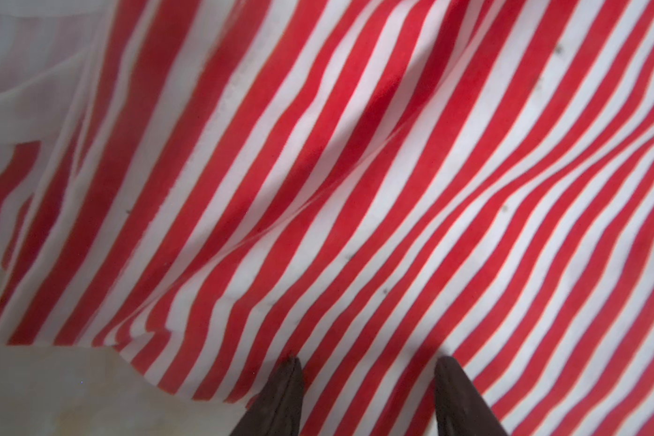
Side offset from my fingertips to the striped cloth at [389, 151]?
Answer: 0.8 cm right
Measured only along the gripper's pointing direction, how far away from the fingertips is the striped cloth at [389, 151]?
Answer: 1.8 cm
State the up/down offset of the striped cloth at [389, 151] from the gripper's pointing line in the tool frame.
Answer: 6.2 cm up
